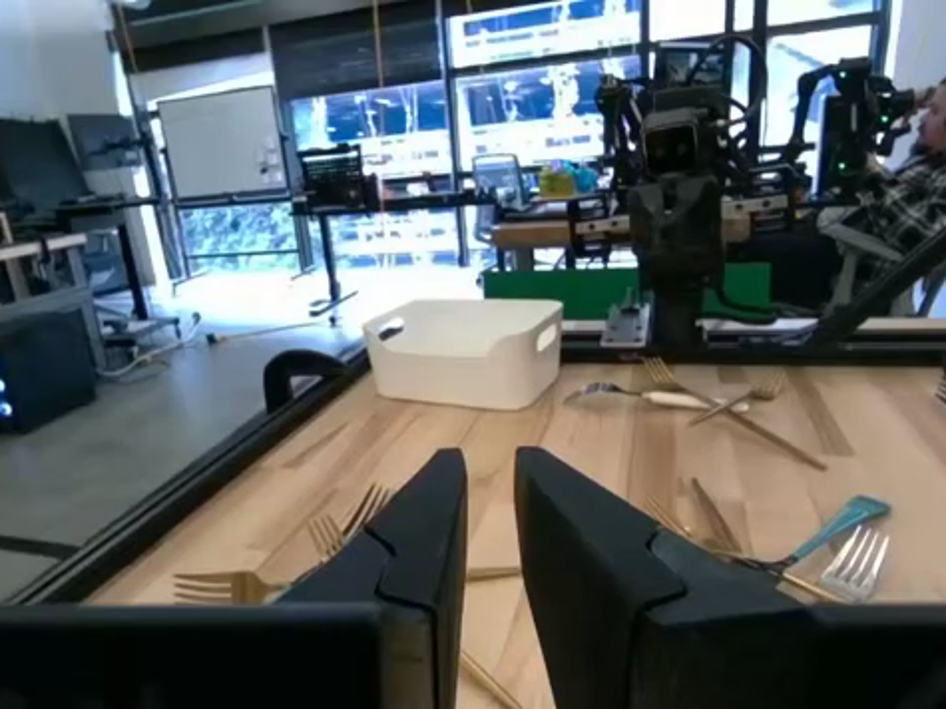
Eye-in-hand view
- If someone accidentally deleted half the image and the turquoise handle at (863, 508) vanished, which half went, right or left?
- Right
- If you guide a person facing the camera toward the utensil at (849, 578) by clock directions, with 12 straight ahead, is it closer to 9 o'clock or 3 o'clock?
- 9 o'clock
